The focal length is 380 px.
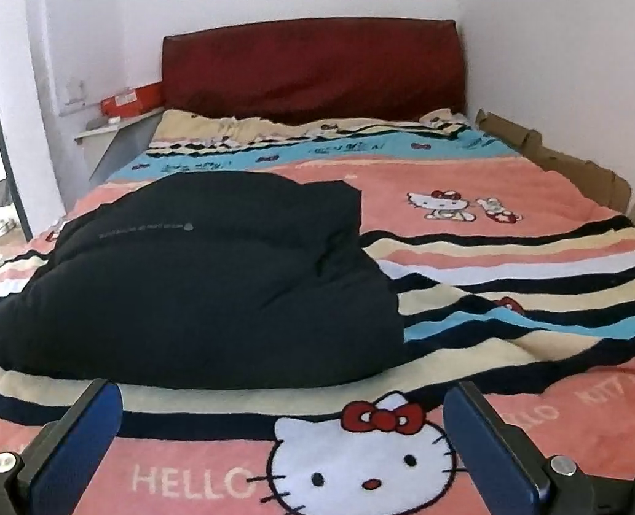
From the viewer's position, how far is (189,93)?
1.64m

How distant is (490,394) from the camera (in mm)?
325

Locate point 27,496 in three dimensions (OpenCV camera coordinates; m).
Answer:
(-0.057, 0.048, 0.047)

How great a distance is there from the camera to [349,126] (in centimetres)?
154.0

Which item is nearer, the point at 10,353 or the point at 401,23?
the point at 10,353

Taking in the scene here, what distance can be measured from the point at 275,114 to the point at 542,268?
142.4 centimetres

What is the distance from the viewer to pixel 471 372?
0.35 m

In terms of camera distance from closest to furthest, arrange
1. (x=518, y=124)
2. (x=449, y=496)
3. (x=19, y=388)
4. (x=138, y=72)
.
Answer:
(x=449, y=496), (x=19, y=388), (x=518, y=124), (x=138, y=72)

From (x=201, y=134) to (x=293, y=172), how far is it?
72.1cm

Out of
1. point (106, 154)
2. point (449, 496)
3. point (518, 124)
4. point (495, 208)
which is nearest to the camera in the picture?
point (449, 496)

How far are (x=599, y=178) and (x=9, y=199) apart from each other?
3085 mm

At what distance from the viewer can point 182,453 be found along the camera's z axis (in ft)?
0.91

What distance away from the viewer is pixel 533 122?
1114 millimetres

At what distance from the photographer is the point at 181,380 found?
33.7 centimetres

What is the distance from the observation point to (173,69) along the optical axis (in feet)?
5.25

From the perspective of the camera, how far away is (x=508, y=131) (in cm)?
127.8

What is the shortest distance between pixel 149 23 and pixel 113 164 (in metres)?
0.80

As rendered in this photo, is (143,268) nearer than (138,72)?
Yes

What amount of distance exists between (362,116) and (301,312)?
1523 mm

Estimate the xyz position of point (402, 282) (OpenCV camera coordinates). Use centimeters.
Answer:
(12.7, 3.7, 55.7)

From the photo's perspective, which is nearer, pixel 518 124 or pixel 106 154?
pixel 518 124

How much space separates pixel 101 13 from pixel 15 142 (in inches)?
31.18

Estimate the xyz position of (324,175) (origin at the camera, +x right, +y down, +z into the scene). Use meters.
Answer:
(0.021, -0.233, 1.064)
